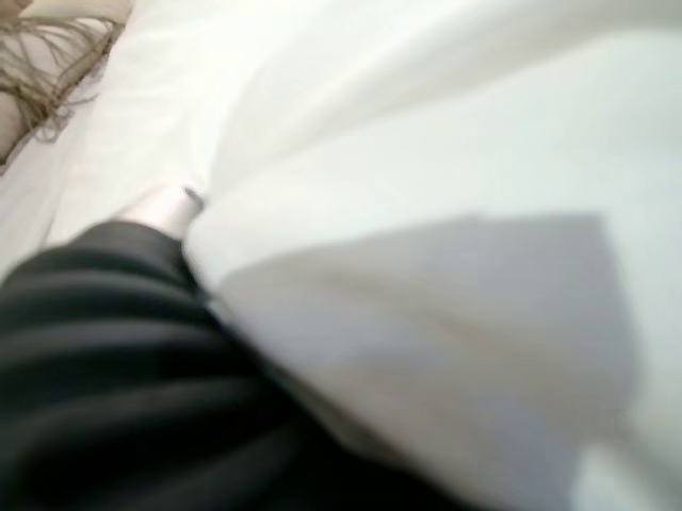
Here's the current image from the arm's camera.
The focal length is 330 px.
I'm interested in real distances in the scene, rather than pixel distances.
The vector from the spot at column 68, row 152 to the spot at column 18, row 82 has a length of 13.9 inches.
The spot at column 18, row 82 is at a depth of 29.8 inches.
The spot at column 68, row 152 sits 22.7 inches from the camera.
